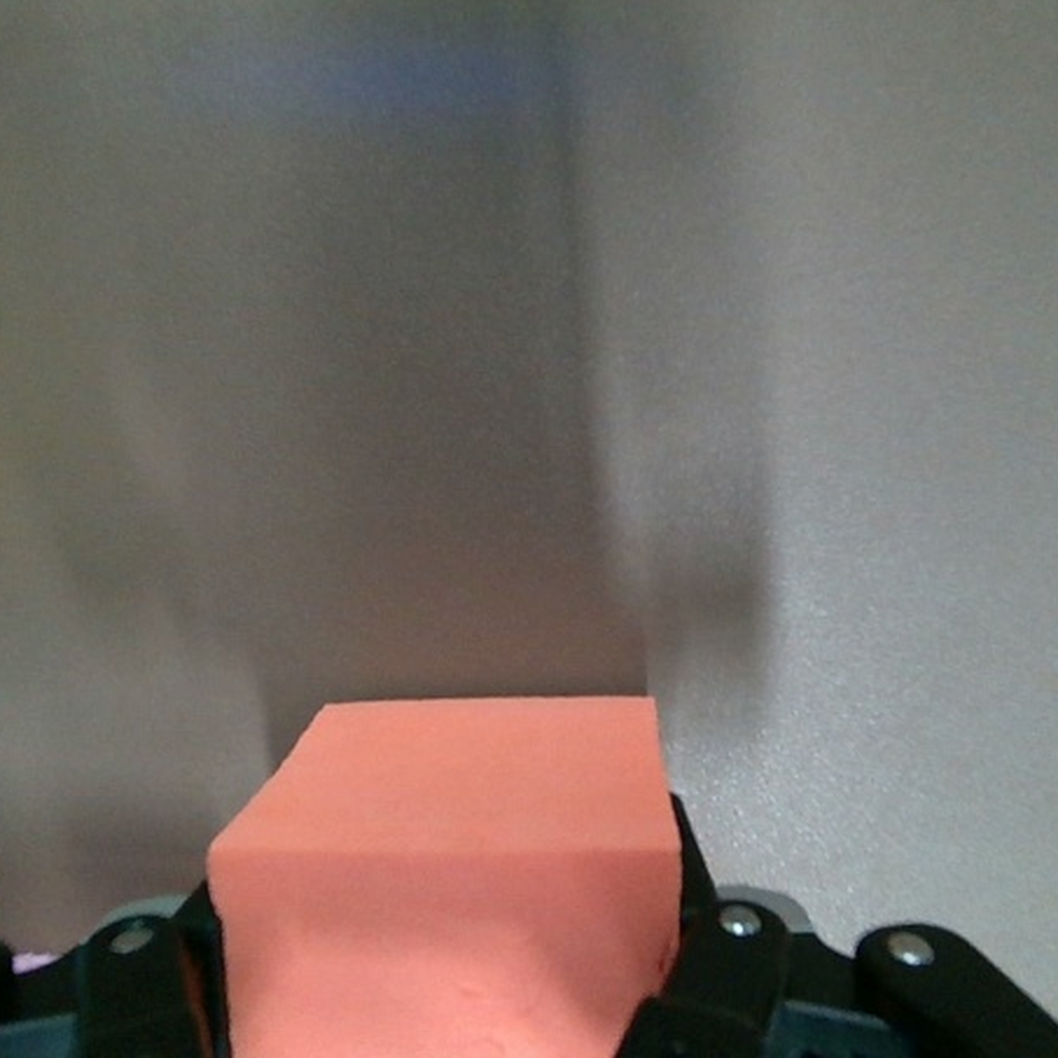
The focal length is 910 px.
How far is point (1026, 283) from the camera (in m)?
0.160
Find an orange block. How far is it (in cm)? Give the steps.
Position in the image: (447, 881)
Opposite edges: (209, 878), (678, 878)
Span in pixels = 678 − 209 = 469 px
Real span ≈ 5.9 cm
Distance from the camera = focal length × real span ÷ span in pixels = 910 × 5.9 ÷ 469 = 11.4 cm
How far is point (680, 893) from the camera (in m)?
0.118
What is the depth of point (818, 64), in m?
0.158
